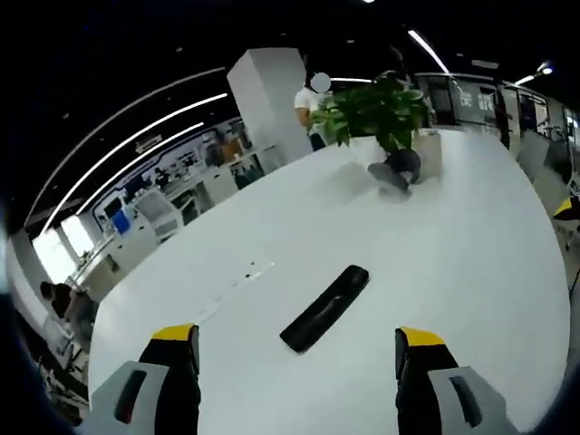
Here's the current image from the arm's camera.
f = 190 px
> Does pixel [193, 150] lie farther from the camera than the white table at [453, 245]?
Yes
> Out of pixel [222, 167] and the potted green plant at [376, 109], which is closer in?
The potted green plant at [376, 109]
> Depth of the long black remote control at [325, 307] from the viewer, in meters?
0.24 m
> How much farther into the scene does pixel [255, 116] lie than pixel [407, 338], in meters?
2.59 m
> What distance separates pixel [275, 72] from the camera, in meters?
2.12 m
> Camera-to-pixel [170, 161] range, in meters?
3.93 m
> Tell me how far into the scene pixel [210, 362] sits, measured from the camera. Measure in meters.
0.22 m
